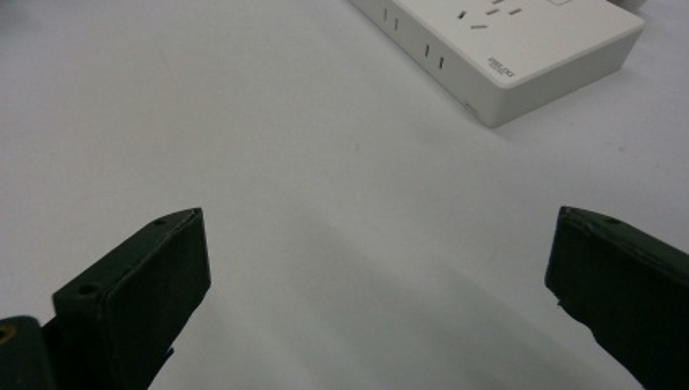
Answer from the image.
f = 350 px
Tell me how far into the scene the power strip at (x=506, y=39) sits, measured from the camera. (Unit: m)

roughly 0.170 metres

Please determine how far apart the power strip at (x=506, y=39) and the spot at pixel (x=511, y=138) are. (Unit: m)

roughly 0.049 metres

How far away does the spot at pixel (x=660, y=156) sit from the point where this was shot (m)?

roughly 0.153 metres

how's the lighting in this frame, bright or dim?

It's fairly dim, with soft shadows and darker corners.

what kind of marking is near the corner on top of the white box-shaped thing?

small dark printed lettering

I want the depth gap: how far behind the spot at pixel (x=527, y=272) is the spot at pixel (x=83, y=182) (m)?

roughly 0.047 metres

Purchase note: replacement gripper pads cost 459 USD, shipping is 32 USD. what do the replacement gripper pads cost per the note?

The replacement gripper pads cost 459 USD.

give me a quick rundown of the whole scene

Two dark gripper fingers come in from the lower left and lower right over a pale, mostly empty surface. A white power strip with outlets on its top and side sits at the upper right, partly cut off by the frame. Nothing is between the fingers.

